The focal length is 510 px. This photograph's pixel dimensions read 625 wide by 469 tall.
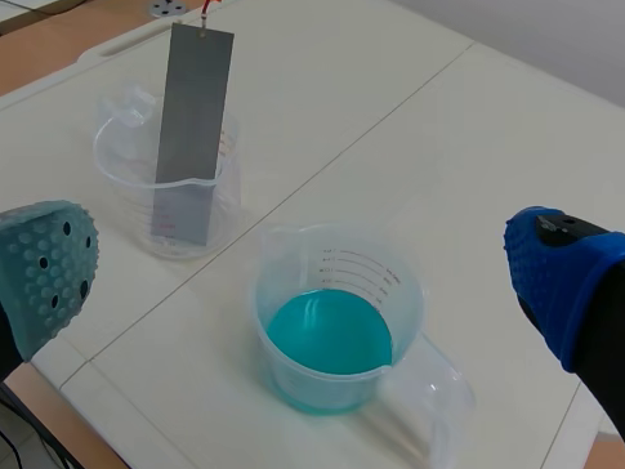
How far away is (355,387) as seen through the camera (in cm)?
29.0

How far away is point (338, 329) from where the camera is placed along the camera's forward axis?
0.323 meters

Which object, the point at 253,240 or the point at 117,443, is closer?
the point at 117,443

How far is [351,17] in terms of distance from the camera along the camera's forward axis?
0.598 m

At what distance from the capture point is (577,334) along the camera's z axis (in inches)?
3.57

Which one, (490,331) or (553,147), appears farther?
(553,147)

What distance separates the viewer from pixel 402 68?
54.0 centimetres

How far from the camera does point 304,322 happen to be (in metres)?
0.324

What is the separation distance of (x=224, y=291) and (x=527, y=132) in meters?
0.336

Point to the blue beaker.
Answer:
(335, 318)

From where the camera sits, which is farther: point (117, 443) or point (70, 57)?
point (70, 57)

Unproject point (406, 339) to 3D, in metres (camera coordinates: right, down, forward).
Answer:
(0.055, 0.061, 0.294)

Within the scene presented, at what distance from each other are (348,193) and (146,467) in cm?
24.6

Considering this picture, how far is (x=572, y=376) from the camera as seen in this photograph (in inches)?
13.50

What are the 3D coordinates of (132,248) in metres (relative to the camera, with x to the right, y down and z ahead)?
(-0.134, 0.010, 0.386)

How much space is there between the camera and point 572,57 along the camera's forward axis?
0.649 meters

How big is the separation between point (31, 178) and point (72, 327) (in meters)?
0.146

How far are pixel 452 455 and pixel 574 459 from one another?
0.080 metres
